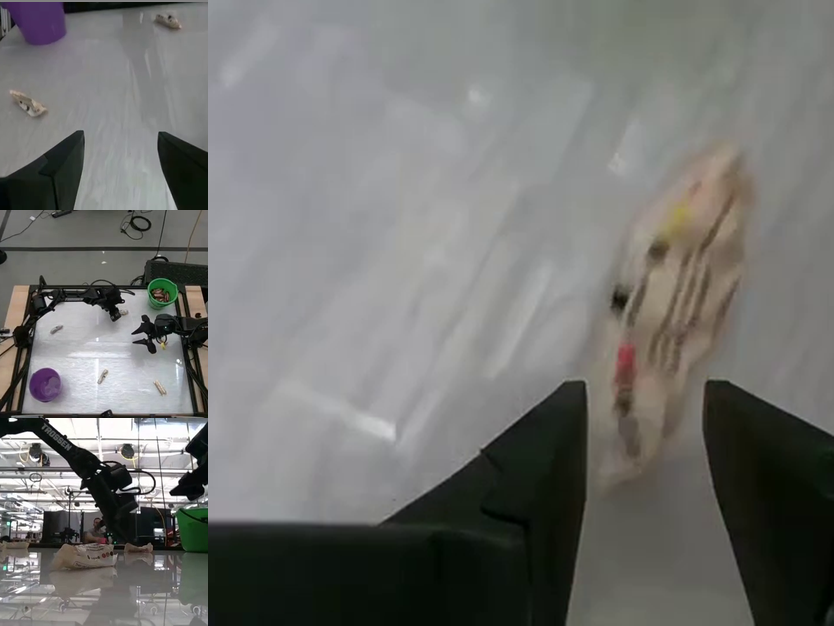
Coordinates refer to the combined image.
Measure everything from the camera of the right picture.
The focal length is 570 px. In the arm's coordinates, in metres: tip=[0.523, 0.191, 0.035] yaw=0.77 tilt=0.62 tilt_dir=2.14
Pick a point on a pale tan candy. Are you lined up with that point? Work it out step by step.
Pale tan candy: pixel (670, 285)
Going straight down, the gripper lands at: (627, 423)
Gap right in the picture ≈ 0.010 m
Gap up in the picture ≈ 0.033 m
Picture right, in the arm's axes = (cos(yaw), sin(yaw)) = (cos(0.77), sin(0.77)) = (0.718, 0.696)
Picture up, in the arm's axes = (-sin(yaw), cos(yaw)) = (-0.696, 0.718)
Move = gap right × picture right + gap up × picture up = 0.010 × (0.718, 0.696) + 0.033 × (-0.696, 0.718) = (-0.016, 0.031) m
Target = tip + move = (0.523, 0.191) + (-0.016, 0.031) = (0.507, 0.222) m
Distance to move = √((-0.016)² + 0.031²) = 0.035 m
Lined up (within 0.02 m)? 0.035 ≥ 0.02, so no
